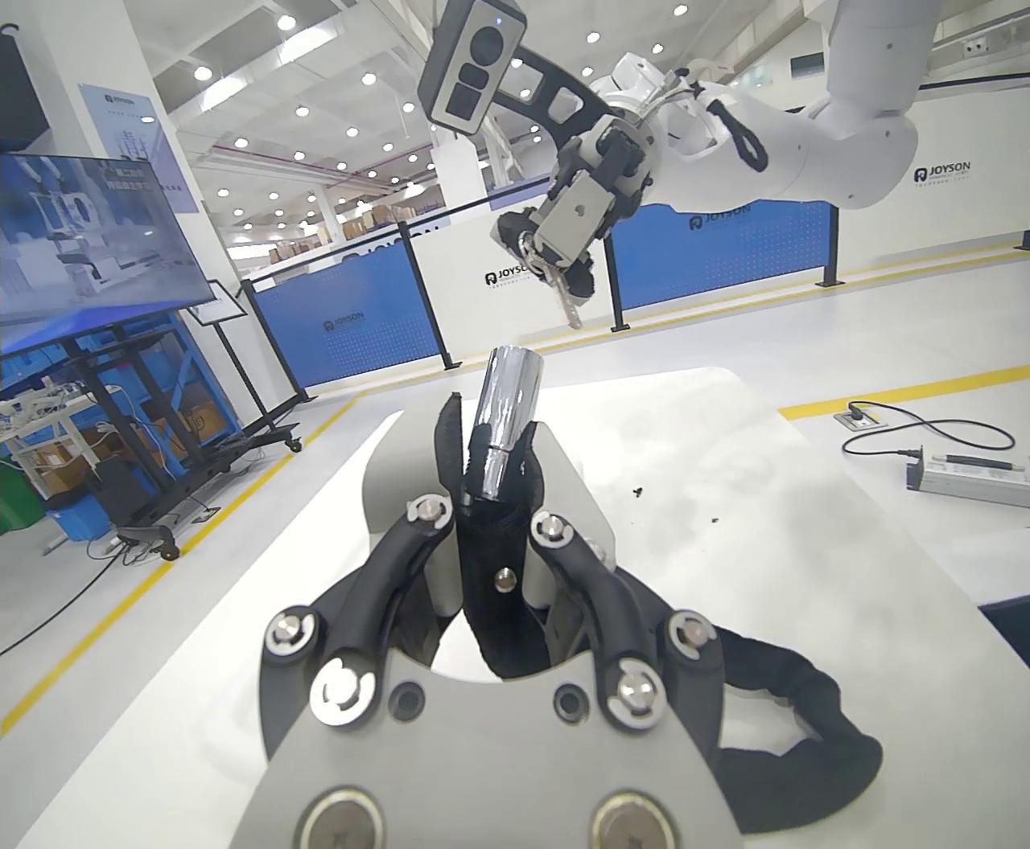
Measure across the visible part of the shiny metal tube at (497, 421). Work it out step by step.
Actual size ≈ 1.7 cm
Edge pixels: (476, 417), (524, 428)
Size in the image = sqrt((524 - 476)^2 + (428 - 417)^2) = 49 px
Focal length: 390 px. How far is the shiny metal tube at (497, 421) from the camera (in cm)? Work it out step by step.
Depth = focal length * actual size / size in the image = 390 * 1.7 / 49 = 13.5 cm
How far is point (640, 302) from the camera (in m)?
2.837
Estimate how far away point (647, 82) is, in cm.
26.7
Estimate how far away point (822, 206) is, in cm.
233.9
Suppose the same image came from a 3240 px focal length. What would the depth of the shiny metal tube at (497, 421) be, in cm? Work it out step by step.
Depth = focal length * actual size / size in the image = 3240 * 1.7 / 49 = 112.4 cm
